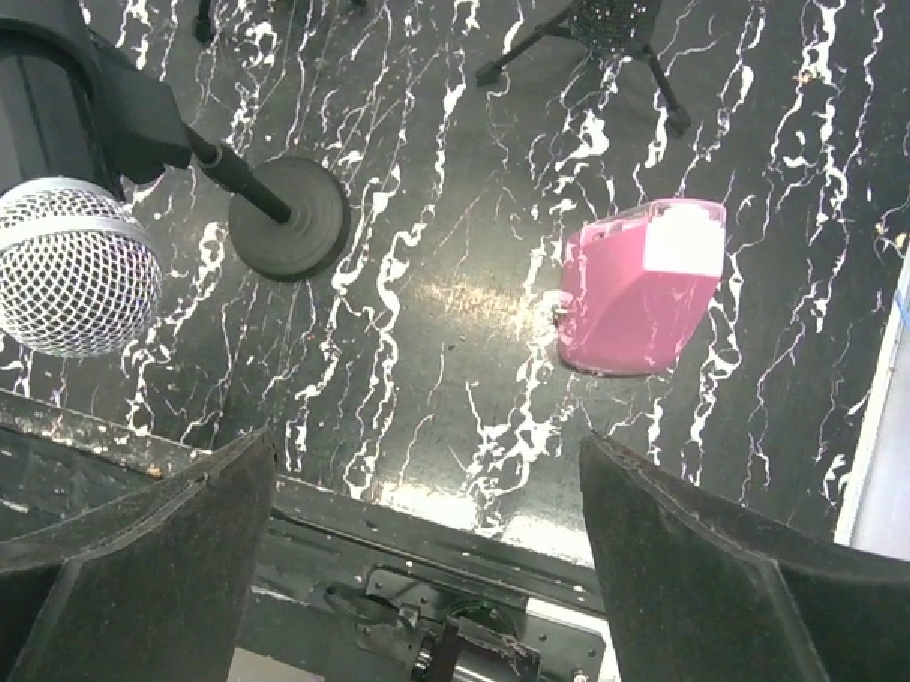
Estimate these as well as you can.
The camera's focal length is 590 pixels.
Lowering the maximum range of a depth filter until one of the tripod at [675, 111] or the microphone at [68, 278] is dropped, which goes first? the tripod
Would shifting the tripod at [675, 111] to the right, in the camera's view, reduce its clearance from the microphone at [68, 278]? no
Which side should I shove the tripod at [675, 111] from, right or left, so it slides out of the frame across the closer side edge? left
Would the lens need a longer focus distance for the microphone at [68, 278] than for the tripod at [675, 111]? no
